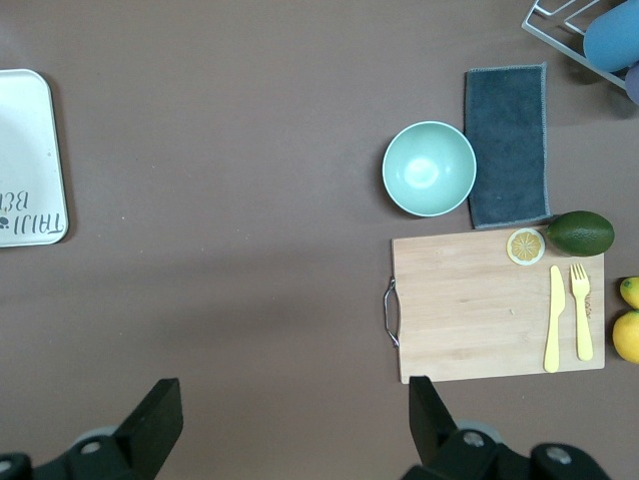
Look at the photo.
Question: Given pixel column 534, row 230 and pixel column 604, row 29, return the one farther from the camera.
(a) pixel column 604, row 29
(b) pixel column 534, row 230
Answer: b

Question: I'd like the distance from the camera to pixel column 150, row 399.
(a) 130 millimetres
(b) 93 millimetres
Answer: a

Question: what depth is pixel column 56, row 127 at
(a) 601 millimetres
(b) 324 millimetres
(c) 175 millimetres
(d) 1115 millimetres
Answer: a

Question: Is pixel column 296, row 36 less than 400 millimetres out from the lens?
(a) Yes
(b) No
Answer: b

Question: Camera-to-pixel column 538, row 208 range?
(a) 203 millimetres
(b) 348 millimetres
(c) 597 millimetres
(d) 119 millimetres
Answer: c

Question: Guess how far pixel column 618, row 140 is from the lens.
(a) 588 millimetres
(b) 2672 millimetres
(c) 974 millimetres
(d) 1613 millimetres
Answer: a

